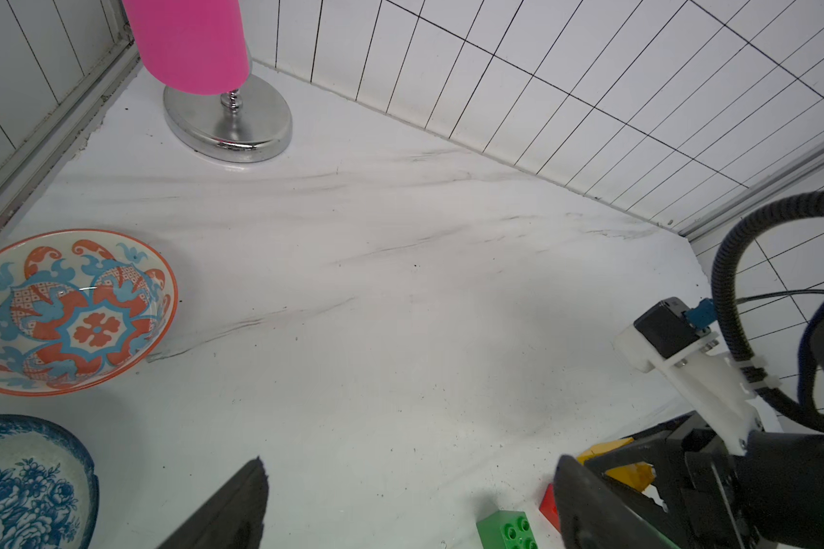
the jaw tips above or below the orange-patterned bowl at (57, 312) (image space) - below
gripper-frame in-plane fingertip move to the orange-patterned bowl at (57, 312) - 26.7 cm to the left / 4.4 cm down
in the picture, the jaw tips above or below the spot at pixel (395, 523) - above
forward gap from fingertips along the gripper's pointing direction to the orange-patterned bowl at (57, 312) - 15.8 cm
